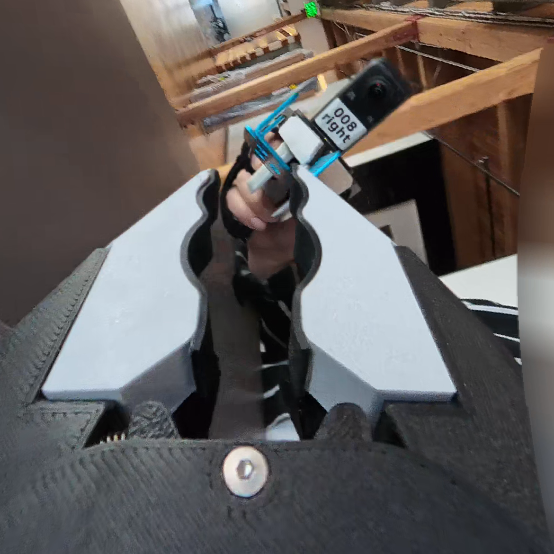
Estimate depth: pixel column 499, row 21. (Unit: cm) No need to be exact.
I'd estimate 272 cm.
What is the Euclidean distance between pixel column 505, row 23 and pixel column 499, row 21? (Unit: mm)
Estimated: 95 mm.
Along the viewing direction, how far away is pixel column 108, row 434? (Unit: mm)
The depth is 67 mm.
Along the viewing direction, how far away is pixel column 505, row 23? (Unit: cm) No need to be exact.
The camera is 266 cm from pixel column 505, row 23.
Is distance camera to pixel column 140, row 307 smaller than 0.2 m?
Yes
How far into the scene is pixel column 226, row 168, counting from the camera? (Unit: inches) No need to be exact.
Roughly 155 in from the viewpoint.
